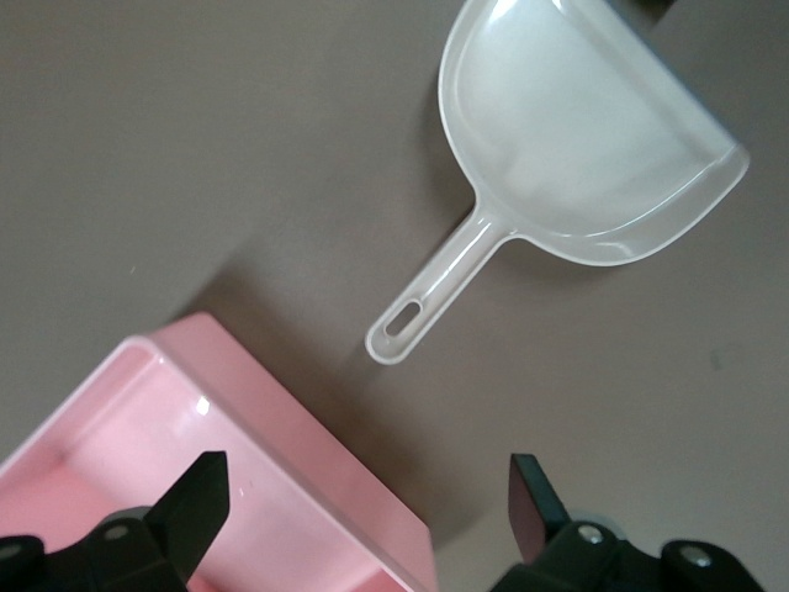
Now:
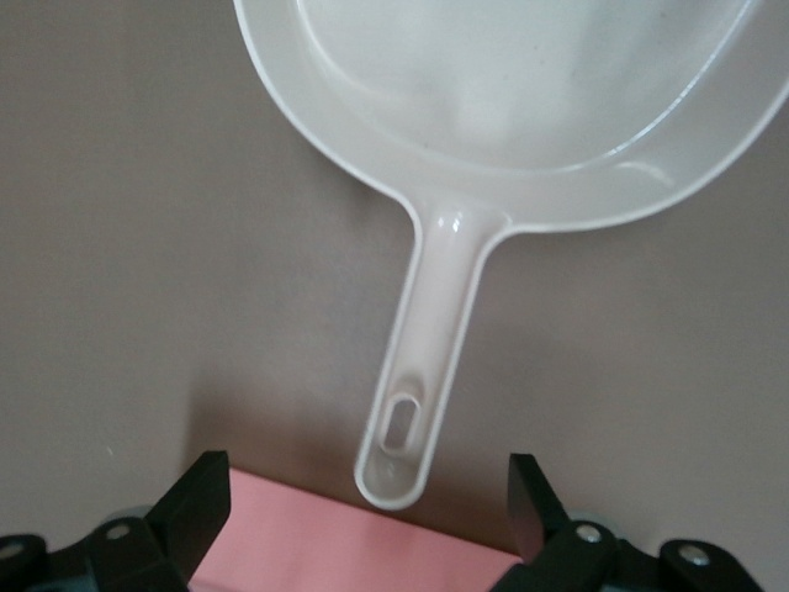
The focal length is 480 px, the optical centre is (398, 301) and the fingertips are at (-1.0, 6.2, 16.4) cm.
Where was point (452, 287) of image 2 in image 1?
[472, 255]
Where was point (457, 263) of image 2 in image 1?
[482, 243]
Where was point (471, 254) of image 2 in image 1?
[493, 241]
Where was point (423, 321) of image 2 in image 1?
[446, 267]
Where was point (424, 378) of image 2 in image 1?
[430, 300]
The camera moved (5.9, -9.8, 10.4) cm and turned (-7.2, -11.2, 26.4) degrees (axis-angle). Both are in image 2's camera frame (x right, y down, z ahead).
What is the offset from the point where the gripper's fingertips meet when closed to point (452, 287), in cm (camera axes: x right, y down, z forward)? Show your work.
In image 1: (472, 255)
Lens distortion: small
With the camera's turn undone = (472, 255) rotated by (7.2, 11.2, -26.4) degrees = (527, 139)
Disparity in y = 139 - 287 = -148 px
Pixels from centre = 139 - 301 = -162 px
Depth = (focal length * move down - pixels from centre * move ahead) / disparity = (480 * (-9.8) - (-162) * 10.4) / (-148) = (-4704 - (-1684.8)) / (-148) = -3019.2 / (-148) = 20.4 cm
Right of the camera = (x - centre x) * depth / focal length = (452 - 398) * 20.4 / 480 = 2.3 cm
Down from the camera = (y - centre y) * depth / focal length = (287 - 301) * 20.4 / 480 = -0.6 cm
From the fingertips = (right, down, depth) - fingertips = (2.3, -0.6, 20.4) - (-1.0, 6.2, 16.4) = (3.3, -6.8, 4.0) cm
If I closed now, would that point be between the fingertips? no
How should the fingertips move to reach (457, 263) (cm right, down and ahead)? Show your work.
In image 1: (482, 243)
Lens distortion: small
With the camera's turn undone = (482, 243) rotated by (7.2, 11.2, -26.4) degrees = (531, 121)
Disparity in y = 121 - 263 = -142 px
Pixels from centre = 121 - 301 = -180 px
Depth = (focal length * move down - pixels from centre * move ahead) / disparity = (480 * (-9.8) - (-180) * 10.4) / (-142) = (-4704 - (-1872)) / (-142) = -2832 / (-142) = 19.9 cm
Right of the camera = (x - centre x) * depth / focal length = (457 - 398) * 19.9 / 480 = 2.4 cm
Down from the camera = (y - centre y) * depth / focal length = (263 - 301) * 19.9 / 480 = -1.6 cm
From the fingertips = (right, down, depth) - fingertips = (2.4, -1.6, 19.9) - (-1.0, 6.2, 16.4) = (3.4, -7.8, 3.5) cm
If I closed now, would that point be between the fingertips? no
